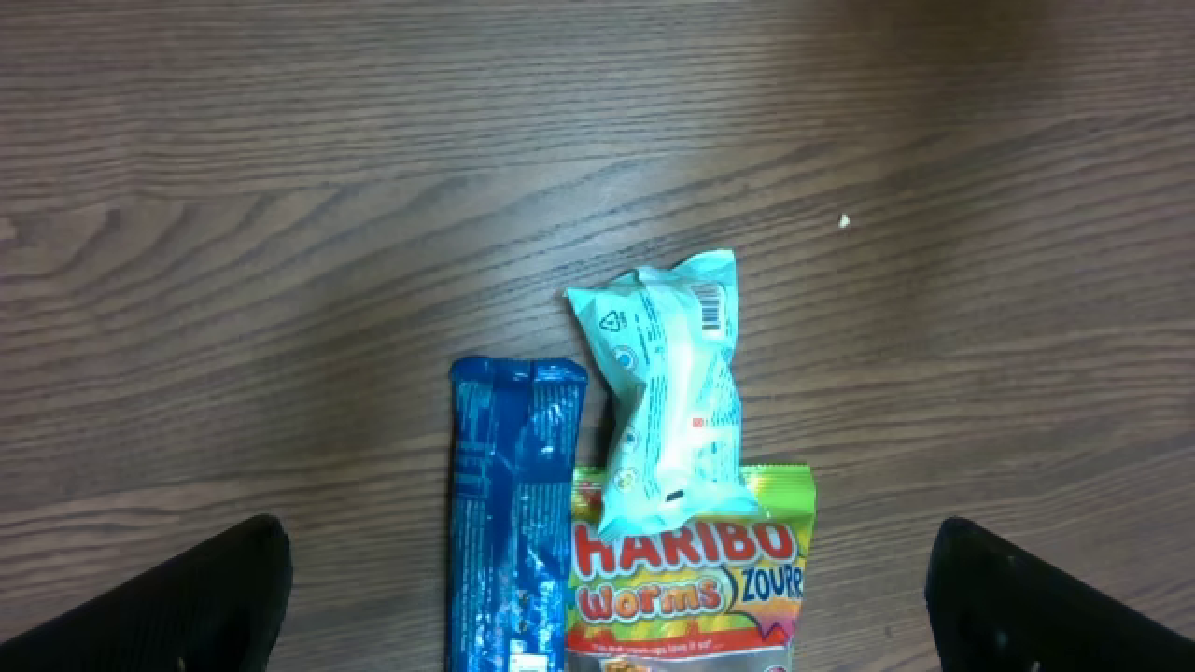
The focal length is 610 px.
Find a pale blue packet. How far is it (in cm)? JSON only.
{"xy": [658, 318], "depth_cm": 26.4}
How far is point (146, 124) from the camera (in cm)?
26.0
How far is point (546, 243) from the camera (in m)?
0.29
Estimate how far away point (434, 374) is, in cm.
28.6
